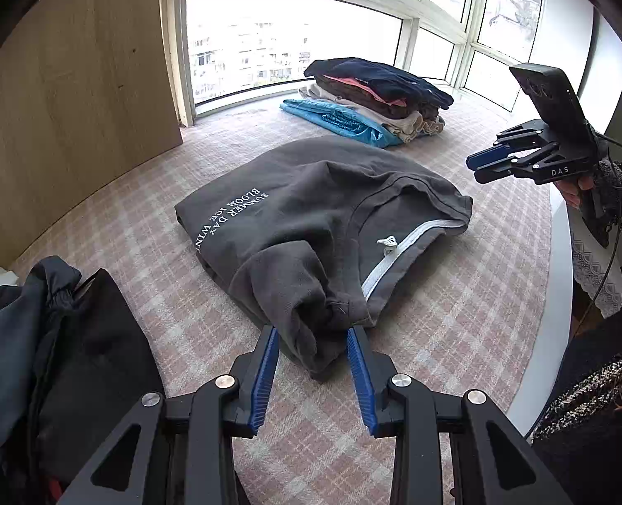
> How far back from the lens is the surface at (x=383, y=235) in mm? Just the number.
240
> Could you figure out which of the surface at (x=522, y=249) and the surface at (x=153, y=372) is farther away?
surface at (x=522, y=249)
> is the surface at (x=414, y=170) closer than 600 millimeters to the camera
yep
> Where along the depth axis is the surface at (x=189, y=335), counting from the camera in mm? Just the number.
189
